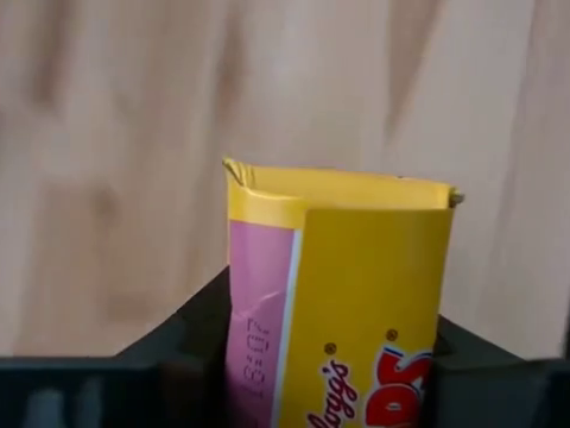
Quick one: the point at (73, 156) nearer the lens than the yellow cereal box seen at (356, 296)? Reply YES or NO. NO
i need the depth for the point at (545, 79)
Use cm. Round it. 23 cm from the camera.
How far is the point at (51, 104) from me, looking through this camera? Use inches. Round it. The point at (51, 104) sits about 8 in away.
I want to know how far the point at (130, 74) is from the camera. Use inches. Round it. Around 8 in.
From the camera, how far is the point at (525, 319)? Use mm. Depth: 232 mm.
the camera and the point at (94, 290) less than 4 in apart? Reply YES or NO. NO
